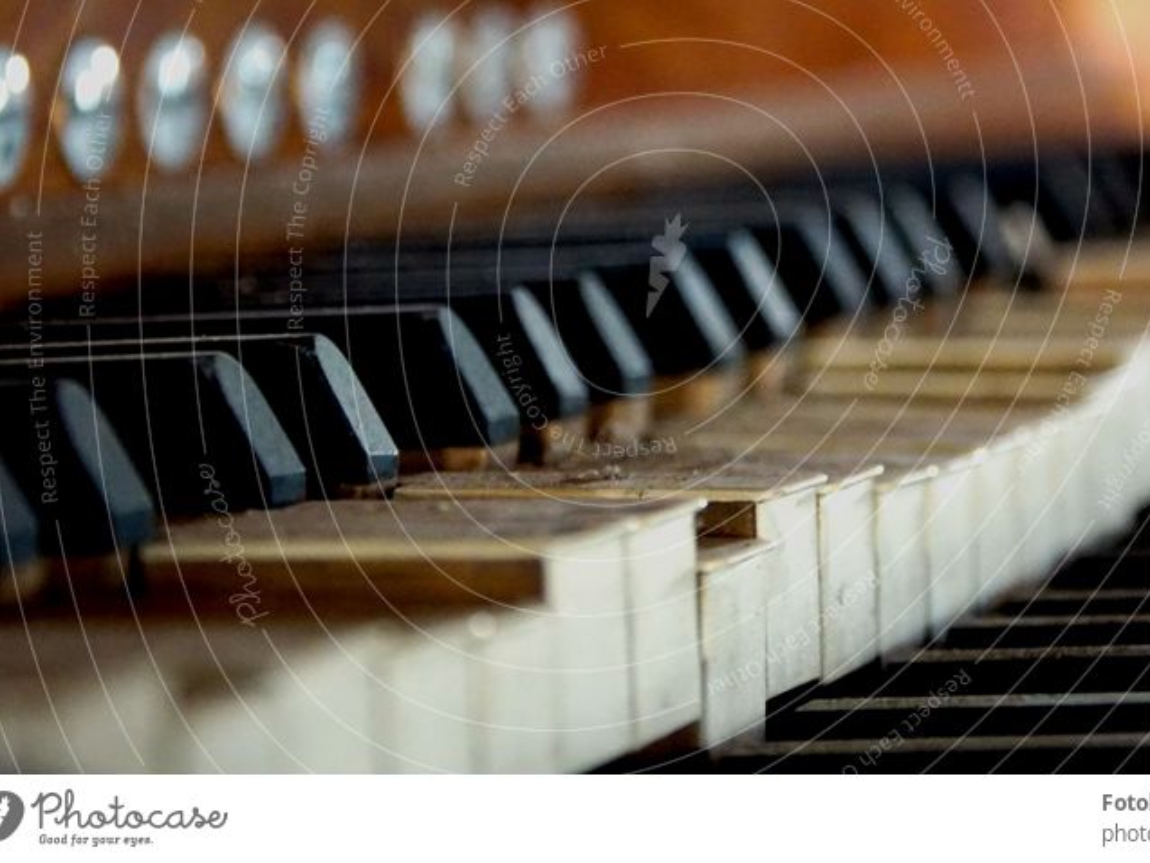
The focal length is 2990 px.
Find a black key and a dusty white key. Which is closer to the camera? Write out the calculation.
Black key: pixel (426, 380), depth: about 42.3 cm
Dusty white key: pixel (448, 571), depth: about 35.0 cm
Compare the depths: 35.0 < 42.3
Answer: dusty white key
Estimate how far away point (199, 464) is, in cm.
38.3
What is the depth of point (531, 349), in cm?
44.1
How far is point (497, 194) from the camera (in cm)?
52.8
